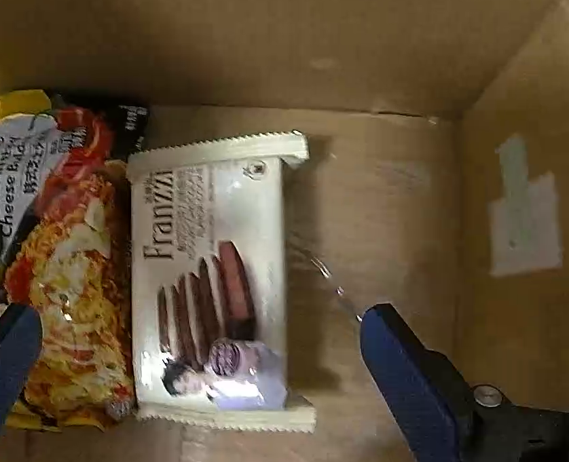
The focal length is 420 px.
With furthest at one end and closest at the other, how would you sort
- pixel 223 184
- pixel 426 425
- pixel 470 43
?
pixel 223 184 > pixel 470 43 > pixel 426 425

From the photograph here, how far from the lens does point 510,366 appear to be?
0.129 meters

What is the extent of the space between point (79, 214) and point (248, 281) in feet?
0.229

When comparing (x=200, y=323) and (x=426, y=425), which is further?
(x=200, y=323)

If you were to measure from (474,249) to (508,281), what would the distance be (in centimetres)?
3.0

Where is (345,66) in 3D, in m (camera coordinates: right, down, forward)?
(0.025, -0.061, 0.150)

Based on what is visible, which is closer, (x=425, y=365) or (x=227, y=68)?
(x=425, y=365)

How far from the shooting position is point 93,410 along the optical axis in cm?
14.6

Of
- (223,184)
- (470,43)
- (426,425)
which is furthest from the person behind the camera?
(223,184)

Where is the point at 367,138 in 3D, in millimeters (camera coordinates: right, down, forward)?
(38, -40, 183)

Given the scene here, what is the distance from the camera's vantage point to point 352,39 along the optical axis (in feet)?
0.441

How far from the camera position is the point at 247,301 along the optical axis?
14.7 centimetres

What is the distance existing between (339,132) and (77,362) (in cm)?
14.5

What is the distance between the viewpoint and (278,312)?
14.6 centimetres

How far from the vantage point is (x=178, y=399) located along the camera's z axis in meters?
0.144

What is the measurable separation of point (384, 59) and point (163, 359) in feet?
0.448

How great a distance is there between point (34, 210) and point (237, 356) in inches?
3.81

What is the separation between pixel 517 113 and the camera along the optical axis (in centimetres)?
13.4

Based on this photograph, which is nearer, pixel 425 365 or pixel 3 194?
pixel 425 365

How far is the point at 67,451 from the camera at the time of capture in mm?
163

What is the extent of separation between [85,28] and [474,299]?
18.7 centimetres

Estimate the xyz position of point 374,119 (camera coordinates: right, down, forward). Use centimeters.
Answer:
(4.2, -4.9, 18.4)

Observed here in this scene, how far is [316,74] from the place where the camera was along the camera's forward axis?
15.7cm
